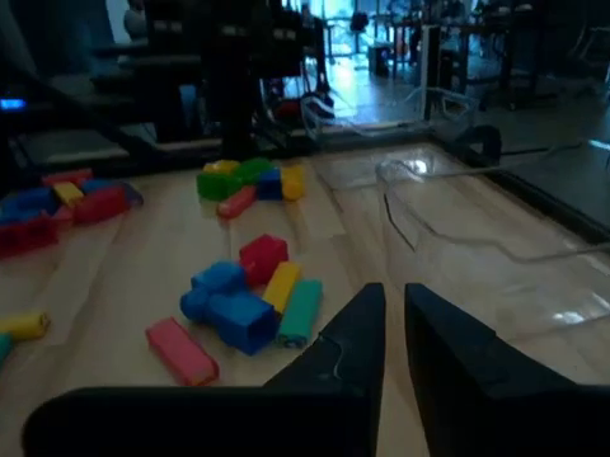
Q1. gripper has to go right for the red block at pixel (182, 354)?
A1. no

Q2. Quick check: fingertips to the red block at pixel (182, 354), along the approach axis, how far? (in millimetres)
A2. Close to 158mm.

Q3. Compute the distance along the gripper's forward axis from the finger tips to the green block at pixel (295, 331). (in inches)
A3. Something like 7.1in.

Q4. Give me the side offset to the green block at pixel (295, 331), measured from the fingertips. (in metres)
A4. 0.059m to the left, approximately.

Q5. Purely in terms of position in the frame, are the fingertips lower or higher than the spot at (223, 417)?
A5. The fingertips are higher in the frame.

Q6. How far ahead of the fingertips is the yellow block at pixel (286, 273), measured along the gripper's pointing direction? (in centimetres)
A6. Still 26.0cm.

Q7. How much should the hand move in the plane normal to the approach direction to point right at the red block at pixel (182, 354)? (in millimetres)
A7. Aligning the claw with the red block at pixel (182, 354) in the gripper frame takes 141mm to the left and 139mm down.

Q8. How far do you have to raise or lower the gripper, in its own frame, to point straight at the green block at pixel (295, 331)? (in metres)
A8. The gripper's vertical error to the green block at pixel (295, 331), expressed in its own frame, is 0.134m down.

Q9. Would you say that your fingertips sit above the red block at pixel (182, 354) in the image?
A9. Yes.

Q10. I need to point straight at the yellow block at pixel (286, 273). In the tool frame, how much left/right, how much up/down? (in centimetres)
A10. Move the gripper 7.8cm to the left and 12.2cm down.

